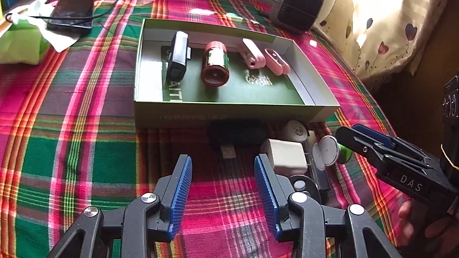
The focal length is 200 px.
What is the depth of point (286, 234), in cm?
6.4
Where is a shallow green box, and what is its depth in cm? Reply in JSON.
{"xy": [235, 109], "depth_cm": 17.3}
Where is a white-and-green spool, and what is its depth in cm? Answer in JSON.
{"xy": [332, 151], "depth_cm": 18.6}
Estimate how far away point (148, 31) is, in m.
0.238
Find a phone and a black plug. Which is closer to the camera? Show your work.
Phone: pixel (72, 11), depth ≈ 22.4 cm
Black plug: pixel (238, 134), depth ≈ 17.8 cm
Compare the depths: 17.8 < 22.4
Closer: black plug
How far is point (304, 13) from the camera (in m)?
0.405
